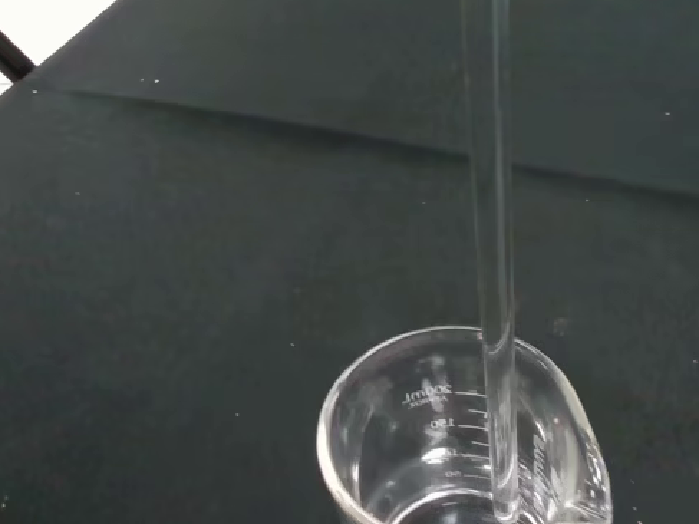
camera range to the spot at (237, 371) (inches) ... 14.5
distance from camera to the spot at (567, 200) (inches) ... 16.3
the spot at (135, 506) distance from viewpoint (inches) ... 13.0
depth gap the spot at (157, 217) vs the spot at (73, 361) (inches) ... 2.4
